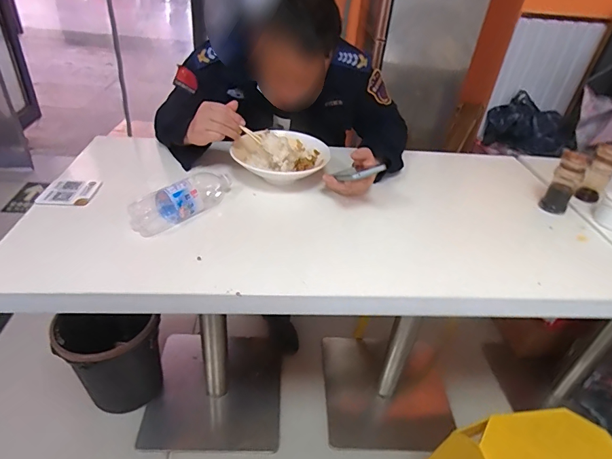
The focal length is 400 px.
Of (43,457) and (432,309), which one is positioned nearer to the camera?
(432,309)

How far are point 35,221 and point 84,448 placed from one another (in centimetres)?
77.5

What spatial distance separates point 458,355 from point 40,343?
1489mm

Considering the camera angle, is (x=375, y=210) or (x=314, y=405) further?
(x=314, y=405)

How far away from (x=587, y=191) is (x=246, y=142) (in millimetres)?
886

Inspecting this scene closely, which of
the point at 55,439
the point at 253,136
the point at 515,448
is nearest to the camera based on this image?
the point at 515,448

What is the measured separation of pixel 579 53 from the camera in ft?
5.831

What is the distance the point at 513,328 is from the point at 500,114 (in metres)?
0.970

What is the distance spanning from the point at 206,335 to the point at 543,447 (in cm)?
80.3

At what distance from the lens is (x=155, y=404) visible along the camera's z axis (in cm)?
124.5

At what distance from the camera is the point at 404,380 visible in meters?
1.631

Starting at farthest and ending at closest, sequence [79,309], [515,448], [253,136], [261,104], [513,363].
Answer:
[513,363] > [261,104] > [253,136] > [515,448] > [79,309]

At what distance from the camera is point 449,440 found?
0.879 meters

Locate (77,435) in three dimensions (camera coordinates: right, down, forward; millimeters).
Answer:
(-683, 617, 1205)

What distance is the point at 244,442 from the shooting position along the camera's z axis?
1193 mm

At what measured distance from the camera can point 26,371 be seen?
50.58 inches

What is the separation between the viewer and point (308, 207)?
902mm

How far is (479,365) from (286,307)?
1171 mm

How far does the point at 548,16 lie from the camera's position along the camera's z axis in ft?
5.507

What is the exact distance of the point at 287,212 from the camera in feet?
2.937

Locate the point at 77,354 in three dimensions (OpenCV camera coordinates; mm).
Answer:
(-592, 325, 1043)

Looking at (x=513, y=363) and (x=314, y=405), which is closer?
(x=314, y=405)

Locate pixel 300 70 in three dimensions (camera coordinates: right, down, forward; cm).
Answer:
(-1.2, -36.9, 93.0)
